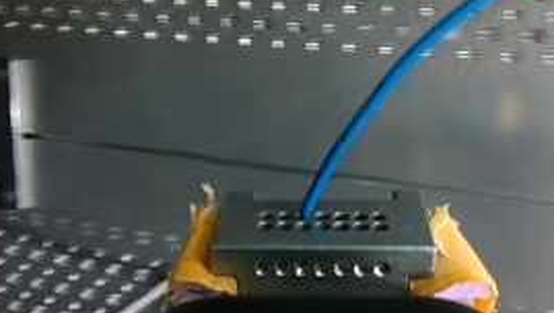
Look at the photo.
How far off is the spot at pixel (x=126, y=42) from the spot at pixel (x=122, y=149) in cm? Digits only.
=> 6.5
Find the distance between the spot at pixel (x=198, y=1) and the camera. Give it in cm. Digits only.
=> 34.9
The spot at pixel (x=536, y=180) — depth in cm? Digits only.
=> 29.9
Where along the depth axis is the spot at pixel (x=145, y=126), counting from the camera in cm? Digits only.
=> 37.7
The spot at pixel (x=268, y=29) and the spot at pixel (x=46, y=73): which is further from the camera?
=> spot at pixel (x=46, y=73)
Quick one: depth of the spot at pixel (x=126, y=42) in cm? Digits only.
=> 37.1
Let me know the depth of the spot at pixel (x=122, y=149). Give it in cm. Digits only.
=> 38.6
